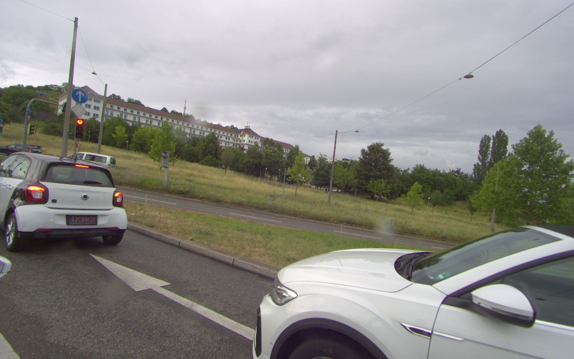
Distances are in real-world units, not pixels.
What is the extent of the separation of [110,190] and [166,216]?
5031 mm

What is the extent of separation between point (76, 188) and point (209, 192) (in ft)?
53.8

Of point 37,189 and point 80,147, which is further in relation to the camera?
point 80,147

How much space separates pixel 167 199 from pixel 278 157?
6139cm

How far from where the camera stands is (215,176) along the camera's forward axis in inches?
2167

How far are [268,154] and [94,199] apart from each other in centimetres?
7449

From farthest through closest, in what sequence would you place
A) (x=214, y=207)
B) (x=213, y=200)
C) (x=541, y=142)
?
1. (x=541, y=142)
2. (x=213, y=200)
3. (x=214, y=207)

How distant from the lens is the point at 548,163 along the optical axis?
84.3ft

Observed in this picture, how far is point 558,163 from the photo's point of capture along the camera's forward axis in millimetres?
25778

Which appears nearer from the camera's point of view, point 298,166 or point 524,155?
point 524,155

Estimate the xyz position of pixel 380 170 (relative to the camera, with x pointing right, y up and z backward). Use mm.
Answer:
(23544, 4299, -75582)

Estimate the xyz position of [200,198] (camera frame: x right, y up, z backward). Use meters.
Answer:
(-6.16, -0.76, -20.66)

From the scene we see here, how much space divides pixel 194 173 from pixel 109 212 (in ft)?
160

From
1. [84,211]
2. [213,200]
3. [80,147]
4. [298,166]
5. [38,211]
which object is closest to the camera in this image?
[38,211]

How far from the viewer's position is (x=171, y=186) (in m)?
20.8

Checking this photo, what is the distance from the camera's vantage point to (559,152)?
26526 mm

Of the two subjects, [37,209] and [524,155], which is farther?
[524,155]

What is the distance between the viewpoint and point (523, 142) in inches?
1082

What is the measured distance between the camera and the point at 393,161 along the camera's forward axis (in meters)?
76.8

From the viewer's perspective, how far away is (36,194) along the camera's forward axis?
4.60 meters

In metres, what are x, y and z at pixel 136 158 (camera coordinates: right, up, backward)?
(-32.47, 6.07, -63.26)

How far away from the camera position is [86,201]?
16.5 feet

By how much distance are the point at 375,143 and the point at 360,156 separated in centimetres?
505
